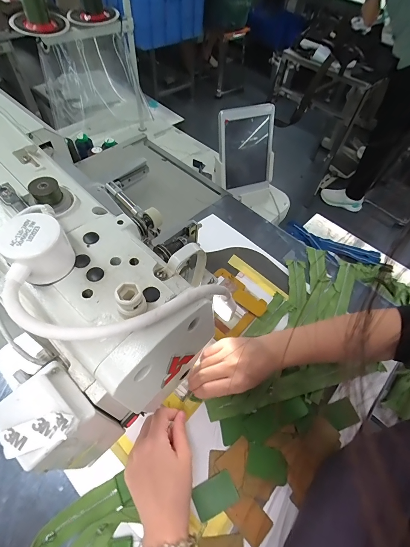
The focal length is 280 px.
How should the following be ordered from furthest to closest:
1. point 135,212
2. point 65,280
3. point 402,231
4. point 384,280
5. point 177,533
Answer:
1. point 402,231
2. point 384,280
3. point 135,212
4. point 177,533
5. point 65,280

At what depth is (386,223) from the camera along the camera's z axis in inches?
73.66

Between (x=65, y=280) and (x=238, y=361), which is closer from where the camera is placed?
(x=65, y=280)

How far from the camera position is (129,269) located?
0.214m

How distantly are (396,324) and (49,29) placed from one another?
3.138 ft

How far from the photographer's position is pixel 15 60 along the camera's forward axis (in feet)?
5.829

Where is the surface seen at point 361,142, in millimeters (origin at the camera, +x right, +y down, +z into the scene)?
(1141, -960, 2070)

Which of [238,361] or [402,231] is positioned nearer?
[238,361]

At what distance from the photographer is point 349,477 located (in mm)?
290

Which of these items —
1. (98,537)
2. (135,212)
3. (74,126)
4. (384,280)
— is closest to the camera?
(98,537)

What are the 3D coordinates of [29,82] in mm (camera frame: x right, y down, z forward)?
(-1151, -1249, 1859)

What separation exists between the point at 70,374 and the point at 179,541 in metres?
0.215

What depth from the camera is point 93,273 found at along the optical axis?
0.209 m

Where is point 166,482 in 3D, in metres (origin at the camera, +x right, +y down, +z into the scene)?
(-0.040, 0.215, 0.293)

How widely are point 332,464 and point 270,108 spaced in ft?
2.416

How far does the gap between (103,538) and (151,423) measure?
5.13 inches

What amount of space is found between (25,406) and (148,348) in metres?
0.077

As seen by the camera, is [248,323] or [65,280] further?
[248,323]

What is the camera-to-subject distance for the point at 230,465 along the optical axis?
36.4 centimetres

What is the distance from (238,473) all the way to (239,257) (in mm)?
345

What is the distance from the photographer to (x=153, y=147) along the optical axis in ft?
2.546

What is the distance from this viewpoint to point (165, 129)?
1.040 m

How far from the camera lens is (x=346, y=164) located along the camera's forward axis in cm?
200.5
